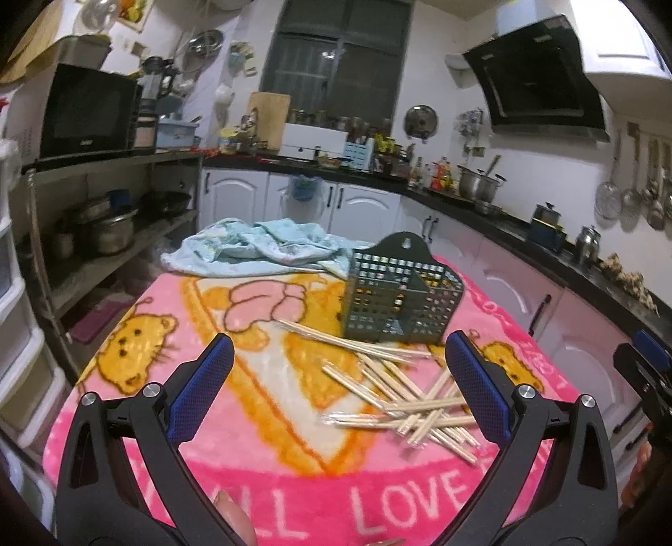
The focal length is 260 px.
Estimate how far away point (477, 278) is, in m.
0.812
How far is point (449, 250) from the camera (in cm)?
101.2
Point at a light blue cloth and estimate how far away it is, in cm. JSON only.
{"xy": [232, 247], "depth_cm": 51.5}
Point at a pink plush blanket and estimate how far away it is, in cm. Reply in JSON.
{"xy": [309, 480], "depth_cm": 17.3}
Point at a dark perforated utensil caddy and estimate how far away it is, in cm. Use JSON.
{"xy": [404, 296], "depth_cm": 36.2}
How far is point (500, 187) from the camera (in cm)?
134.3
